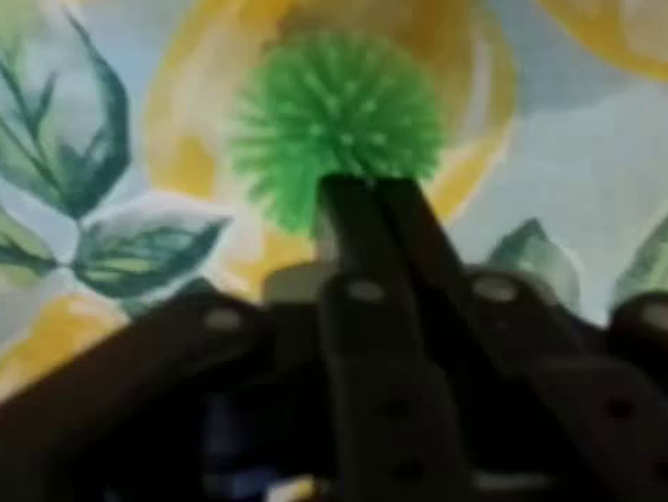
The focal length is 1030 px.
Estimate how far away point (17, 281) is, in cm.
22.9
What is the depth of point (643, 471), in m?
0.09
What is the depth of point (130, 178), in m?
0.21
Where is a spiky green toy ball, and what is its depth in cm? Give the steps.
Location: (338, 107)
Edges: (234, 166), (427, 77)
Apparent size = √((427 − 234)² + (166 − 77)²) = 213 px
Real size ≈ 4.2 cm
Distance from the camera = focal length × real size / apparent size = 1030 × 4.2 / 213 = 20.3 cm
